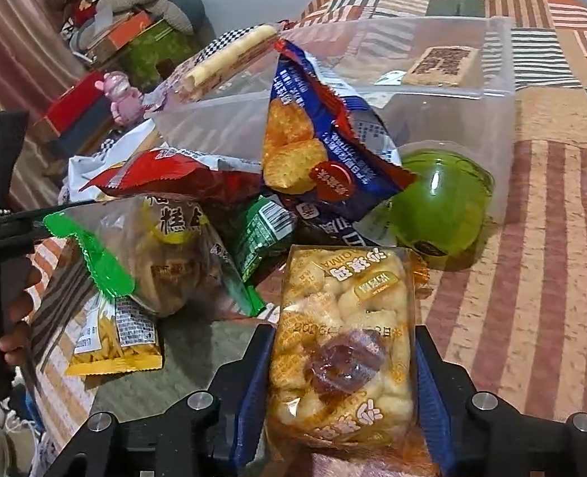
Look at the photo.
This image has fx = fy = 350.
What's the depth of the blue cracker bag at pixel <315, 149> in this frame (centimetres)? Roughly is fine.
12
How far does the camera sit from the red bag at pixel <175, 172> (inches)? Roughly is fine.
6
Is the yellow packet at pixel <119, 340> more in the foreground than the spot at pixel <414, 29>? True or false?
True
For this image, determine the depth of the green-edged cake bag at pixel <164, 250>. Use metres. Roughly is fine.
0.15
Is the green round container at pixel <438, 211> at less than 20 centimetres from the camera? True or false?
True
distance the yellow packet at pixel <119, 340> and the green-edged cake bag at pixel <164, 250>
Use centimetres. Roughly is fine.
6
